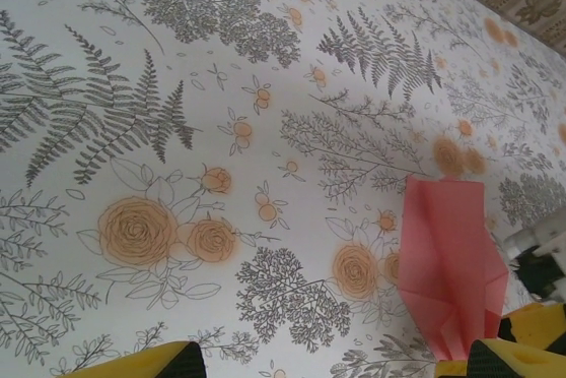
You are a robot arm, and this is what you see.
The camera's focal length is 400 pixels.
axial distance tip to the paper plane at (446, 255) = 8 in
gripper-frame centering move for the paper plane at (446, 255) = 4 in to the right / 4 in down
